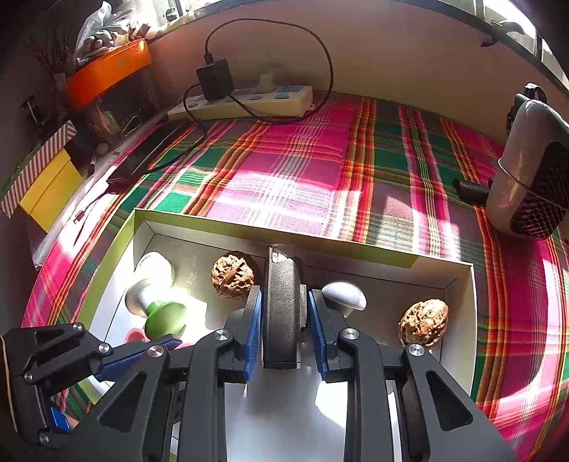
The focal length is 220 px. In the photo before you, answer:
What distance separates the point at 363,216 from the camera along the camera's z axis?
15.9 cm

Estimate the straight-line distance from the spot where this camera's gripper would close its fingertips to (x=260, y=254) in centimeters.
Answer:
3.2

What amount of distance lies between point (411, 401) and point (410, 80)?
15.76 inches

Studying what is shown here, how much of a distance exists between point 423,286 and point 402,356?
0.066m

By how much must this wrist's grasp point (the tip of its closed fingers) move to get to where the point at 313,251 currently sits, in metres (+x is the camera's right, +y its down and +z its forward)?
(0.016, -0.029, -0.008)

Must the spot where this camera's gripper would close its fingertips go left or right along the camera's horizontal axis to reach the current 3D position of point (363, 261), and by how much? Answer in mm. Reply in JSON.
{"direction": "right", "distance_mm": 43}

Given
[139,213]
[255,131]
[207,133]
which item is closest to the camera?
[139,213]

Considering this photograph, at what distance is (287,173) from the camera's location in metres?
0.196

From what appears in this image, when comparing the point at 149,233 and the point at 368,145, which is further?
the point at 368,145

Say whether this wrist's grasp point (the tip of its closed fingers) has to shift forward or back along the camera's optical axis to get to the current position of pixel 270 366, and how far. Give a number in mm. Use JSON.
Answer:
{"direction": "back", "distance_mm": 41}

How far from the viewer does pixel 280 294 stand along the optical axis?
0.106 metres

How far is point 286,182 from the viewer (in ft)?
0.618

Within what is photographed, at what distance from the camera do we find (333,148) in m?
0.214

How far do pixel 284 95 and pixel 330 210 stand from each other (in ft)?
0.668

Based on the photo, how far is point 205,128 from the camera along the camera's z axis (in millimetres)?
287

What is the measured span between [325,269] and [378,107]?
288 mm

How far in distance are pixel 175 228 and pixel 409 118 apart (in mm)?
336

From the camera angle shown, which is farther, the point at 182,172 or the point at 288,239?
the point at 182,172

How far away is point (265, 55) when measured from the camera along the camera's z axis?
11.39 inches

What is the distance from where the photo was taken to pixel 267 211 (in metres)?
0.172

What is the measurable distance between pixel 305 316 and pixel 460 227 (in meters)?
0.153

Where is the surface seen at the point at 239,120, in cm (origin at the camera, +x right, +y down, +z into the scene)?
(-6.3, -17.1, 28.1)

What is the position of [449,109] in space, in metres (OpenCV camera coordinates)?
(0.285, -0.221, 0.243)

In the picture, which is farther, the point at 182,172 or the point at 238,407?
the point at 182,172

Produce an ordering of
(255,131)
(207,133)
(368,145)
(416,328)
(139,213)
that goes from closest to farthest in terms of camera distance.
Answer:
(416,328)
(139,213)
(368,145)
(255,131)
(207,133)

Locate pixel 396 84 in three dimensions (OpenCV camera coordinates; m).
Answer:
(0.187, -0.255, 0.258)

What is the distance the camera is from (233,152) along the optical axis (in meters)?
0.229
